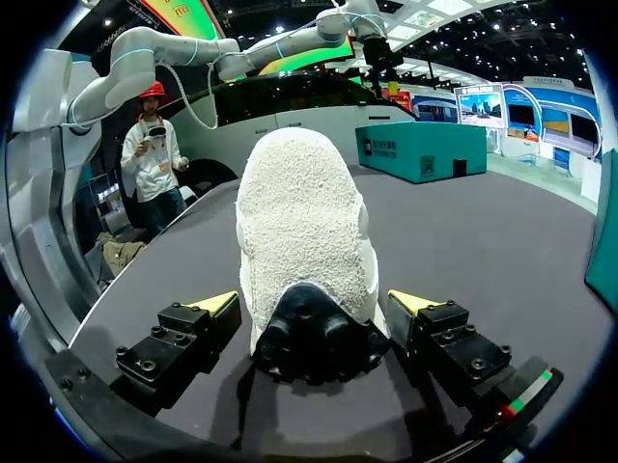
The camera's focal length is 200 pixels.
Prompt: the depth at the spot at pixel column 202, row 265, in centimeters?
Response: That's 24.1 cm.

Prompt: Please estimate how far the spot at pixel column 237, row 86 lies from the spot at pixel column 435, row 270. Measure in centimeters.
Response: Straight line: 286.4 cm.

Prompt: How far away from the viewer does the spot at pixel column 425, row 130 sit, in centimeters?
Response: I'd say 36.4 cm.

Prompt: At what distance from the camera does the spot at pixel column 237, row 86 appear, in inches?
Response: Roughly 82.5 in from the viewpoint.

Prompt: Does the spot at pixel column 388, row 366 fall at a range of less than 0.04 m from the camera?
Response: No.

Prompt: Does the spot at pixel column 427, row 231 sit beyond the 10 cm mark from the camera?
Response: Yes.

